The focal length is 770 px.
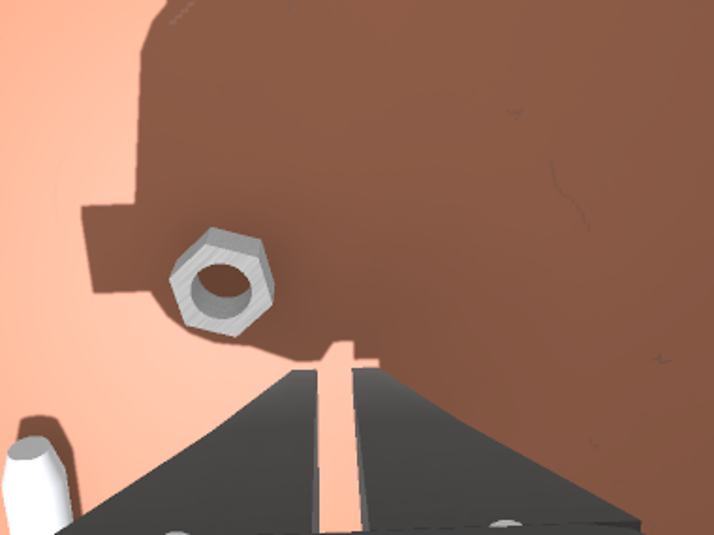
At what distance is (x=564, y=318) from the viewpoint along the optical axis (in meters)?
0.149

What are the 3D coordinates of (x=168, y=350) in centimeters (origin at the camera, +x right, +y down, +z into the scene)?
(-3.6, 1.6, 14.7)

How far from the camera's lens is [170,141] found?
0.131 m

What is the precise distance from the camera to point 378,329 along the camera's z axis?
0.485ft

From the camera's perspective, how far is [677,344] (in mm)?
152

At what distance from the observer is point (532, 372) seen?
15.3 cm

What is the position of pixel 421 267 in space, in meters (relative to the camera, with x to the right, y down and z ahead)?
(0.012, 0.000, 0.143)

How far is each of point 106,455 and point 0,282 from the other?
4.2 centimetres

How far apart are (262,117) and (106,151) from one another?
0.028 metres

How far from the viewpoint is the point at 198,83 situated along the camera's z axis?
12.7 centimetres

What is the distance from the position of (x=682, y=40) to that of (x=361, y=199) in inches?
2.37

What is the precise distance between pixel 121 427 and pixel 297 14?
0.288 feet

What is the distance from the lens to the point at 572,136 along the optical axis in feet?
0.440

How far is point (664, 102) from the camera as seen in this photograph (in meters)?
0.133
